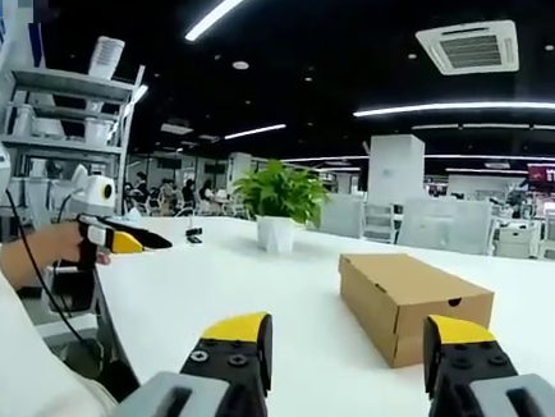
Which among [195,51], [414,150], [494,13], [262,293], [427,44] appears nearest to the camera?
[262,293]

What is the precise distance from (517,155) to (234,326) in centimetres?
619.0

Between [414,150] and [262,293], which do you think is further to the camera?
[414,150]

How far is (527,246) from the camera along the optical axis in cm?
211.6

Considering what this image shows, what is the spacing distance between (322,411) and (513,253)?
332.7cm

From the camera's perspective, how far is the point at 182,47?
290.2cm

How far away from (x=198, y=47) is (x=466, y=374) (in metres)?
3.690

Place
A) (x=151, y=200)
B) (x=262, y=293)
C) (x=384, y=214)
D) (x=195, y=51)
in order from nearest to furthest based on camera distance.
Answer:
(x=262, y=293), (x=195, y=51), (x=384, y=214), (x=151, y=200)

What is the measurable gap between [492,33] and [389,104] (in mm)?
2423

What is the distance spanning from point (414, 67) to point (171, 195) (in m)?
5.222

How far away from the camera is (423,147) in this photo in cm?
472.6

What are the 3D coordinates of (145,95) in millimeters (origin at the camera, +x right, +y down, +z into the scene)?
(-2629, -2049, 4368)

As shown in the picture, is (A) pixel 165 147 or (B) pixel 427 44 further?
(A) pixel 165 147

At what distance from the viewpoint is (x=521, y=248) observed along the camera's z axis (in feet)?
7.071

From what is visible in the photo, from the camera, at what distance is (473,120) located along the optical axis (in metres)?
3.739

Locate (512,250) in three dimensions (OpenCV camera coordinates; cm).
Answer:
(266.0, 53.6, 221.4)

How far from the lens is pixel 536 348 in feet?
0.714

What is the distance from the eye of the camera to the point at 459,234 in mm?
1036

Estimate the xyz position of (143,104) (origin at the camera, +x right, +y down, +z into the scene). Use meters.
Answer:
(-2.858, -2.038, 4.771)

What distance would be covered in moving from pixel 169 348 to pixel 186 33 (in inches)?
119.71

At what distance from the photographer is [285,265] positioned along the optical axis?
2.678 ft

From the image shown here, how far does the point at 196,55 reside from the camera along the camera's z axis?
309.0cm

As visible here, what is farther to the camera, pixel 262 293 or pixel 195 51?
pixel 195 51
